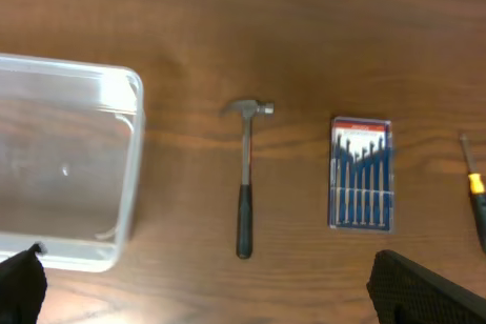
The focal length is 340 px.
Query: Does reaching the hammer @ <245, 193> mean moving the hand left or right?
Result: right
Query: find the forward offset of the yellow-and-black screwdriver @ <484, 202> from the fingertips along the tool axis
In cm, please. Digits only.
Result: 26.2
Query: How far away along the pointing direction is the hammer @ <245, 193> from the gripper fingertips, in cm? Digits only.
Result: 26.9
Query: Does the yellow-and-black screwdriver @ <484, 202> lie left or right of the jaws?
Result: right
